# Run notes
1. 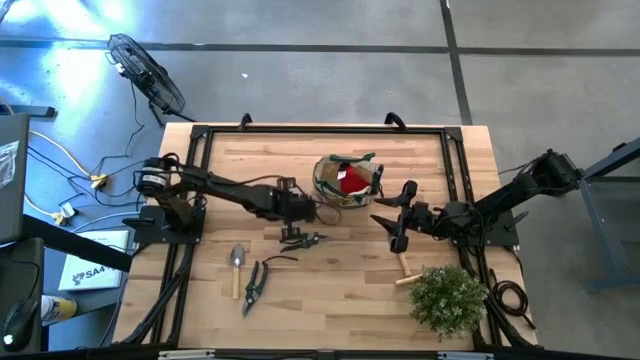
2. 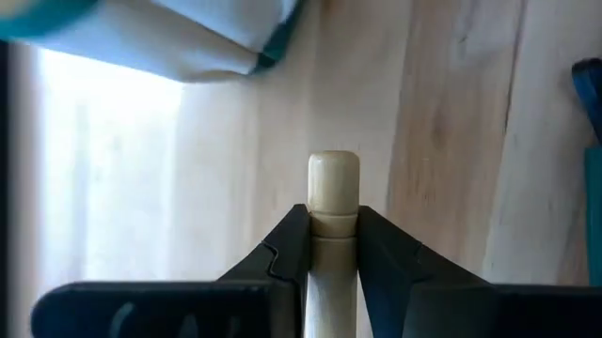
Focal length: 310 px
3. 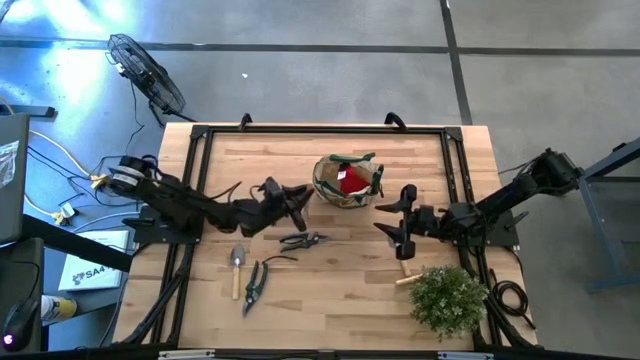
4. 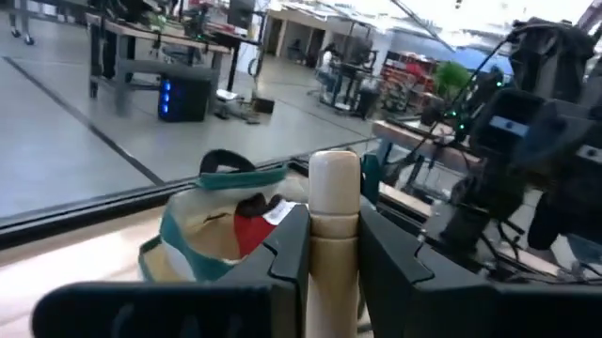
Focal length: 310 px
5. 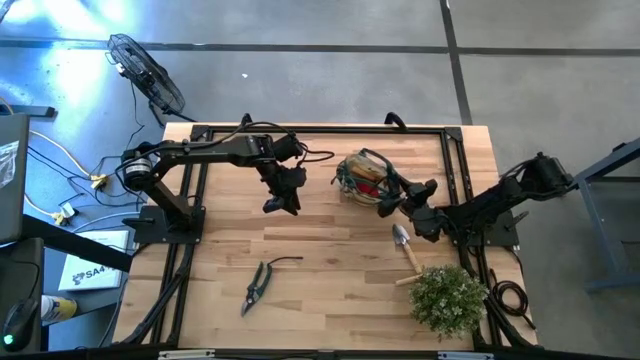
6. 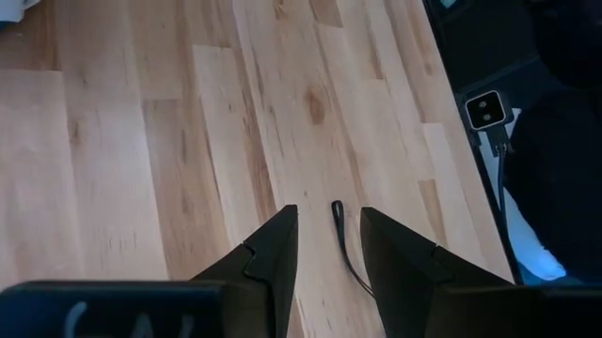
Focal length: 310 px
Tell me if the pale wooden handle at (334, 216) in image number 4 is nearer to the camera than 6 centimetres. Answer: no
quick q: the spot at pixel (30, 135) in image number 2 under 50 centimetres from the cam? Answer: yes
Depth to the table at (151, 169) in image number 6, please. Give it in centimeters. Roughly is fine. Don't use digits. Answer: twenty-one centimetres
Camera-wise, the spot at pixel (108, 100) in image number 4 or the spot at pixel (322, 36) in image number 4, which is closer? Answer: the spot at pixel (108, 100) in image number 4
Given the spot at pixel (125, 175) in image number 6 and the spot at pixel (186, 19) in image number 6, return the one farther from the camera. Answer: the spot at pixel (186, 19) in image number 6
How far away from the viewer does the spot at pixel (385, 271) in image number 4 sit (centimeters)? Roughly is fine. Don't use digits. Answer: eight centimetres
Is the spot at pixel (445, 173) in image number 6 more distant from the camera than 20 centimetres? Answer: yes
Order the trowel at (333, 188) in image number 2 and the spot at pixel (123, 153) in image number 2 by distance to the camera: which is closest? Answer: the trowel at (333, 188) in image number 2
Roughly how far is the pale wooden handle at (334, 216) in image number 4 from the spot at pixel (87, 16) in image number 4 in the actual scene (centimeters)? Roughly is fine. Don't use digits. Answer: three hundred seventy-eight centimetres
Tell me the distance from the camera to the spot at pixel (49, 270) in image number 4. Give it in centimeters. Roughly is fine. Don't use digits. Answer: twenty-nine centimetres
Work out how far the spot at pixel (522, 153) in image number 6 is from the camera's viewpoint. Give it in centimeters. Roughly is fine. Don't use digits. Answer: forty centimetres
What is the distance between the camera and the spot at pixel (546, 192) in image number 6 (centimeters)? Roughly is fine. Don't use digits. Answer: thirty-nine centimetres
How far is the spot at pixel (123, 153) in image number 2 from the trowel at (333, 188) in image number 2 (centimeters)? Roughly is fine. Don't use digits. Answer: eighteen centimetres
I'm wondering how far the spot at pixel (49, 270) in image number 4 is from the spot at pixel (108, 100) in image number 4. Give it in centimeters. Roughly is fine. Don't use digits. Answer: three hundred sixty-one centimetres
